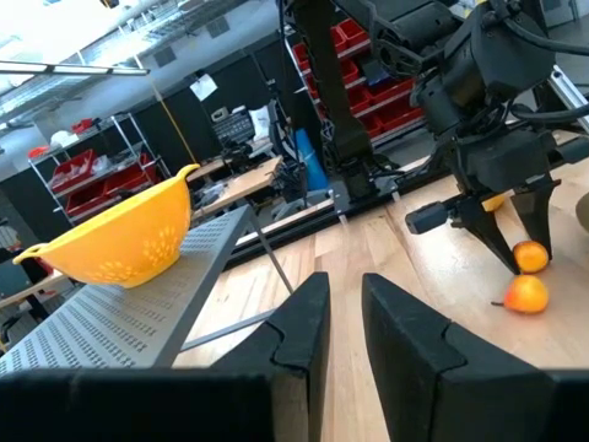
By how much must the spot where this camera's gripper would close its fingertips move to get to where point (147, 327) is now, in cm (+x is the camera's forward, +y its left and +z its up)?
(16.8, 11.6, -5.3)

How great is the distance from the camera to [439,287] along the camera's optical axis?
42.6 centimetres

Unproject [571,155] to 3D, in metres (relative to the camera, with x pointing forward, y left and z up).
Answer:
(0.352, -0.255, 0.060)

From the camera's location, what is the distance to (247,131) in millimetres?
4772

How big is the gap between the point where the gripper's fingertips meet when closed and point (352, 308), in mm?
375

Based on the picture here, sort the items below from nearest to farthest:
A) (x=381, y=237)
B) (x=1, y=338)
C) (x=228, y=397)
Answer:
(x=228, y=397), (x=381, y=237), (x=1, y=338)

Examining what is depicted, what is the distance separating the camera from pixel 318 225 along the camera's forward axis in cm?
78.2

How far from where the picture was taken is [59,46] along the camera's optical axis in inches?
164.41

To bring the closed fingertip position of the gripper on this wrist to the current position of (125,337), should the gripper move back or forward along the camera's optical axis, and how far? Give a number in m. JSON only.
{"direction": "forward", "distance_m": 0.170}

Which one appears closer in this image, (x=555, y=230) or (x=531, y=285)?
(x=531, y=285)

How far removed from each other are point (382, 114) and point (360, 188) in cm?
408.8

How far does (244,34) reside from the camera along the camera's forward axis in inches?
180.95

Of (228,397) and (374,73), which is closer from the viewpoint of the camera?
(228,397)

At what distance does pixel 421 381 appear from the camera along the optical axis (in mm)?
64

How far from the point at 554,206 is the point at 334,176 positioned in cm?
38.5

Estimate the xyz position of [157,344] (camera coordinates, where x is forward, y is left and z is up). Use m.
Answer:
(0.241, 0.082, -0.074)

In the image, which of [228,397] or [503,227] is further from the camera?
[503,227]

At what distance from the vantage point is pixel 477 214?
37.1 centimetres

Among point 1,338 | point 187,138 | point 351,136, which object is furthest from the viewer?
point 187,138

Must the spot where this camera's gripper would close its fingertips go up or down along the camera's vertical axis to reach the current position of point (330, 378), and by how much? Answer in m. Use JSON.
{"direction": "down", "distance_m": 0.130}

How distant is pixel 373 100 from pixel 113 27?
2.919 m

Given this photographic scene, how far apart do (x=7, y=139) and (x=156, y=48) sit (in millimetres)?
2013

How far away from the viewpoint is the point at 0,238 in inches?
107.31

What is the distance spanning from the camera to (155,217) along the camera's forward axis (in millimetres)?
359

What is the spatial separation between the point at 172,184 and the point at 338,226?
0.426m

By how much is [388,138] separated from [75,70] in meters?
3.485

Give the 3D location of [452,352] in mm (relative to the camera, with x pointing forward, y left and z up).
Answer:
(62, -25, -21)
